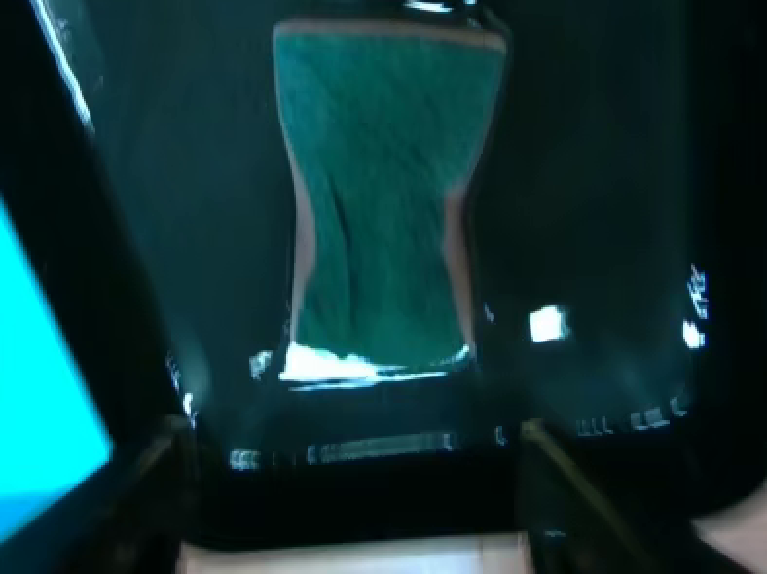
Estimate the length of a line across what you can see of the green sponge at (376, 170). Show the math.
True span ≈ 9.0 cm
Edges: (359, 357), (391, 22)
Span in the image = √((391 - 359)² + (357 - 22)²) = 337 px
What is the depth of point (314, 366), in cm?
21.3
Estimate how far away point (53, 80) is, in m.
0.179
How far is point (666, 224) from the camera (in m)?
0.182
